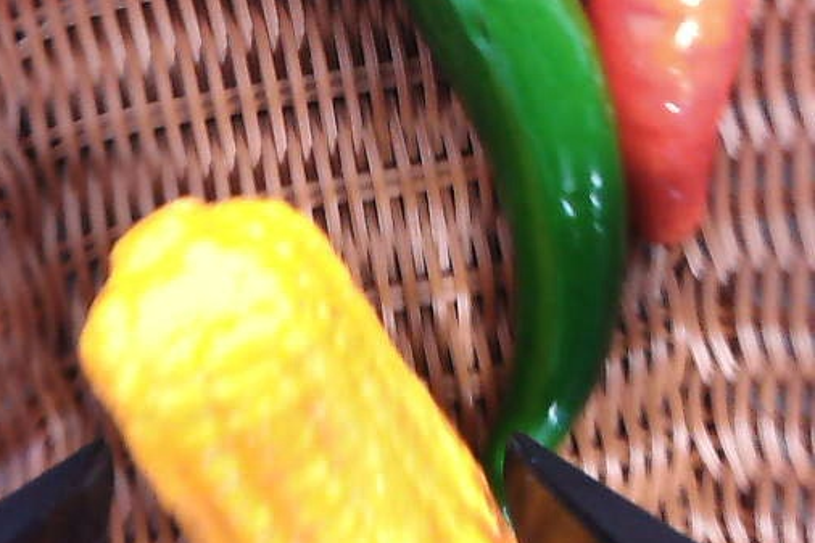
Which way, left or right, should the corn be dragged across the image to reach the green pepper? right
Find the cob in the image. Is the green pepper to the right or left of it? right
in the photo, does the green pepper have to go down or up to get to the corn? down
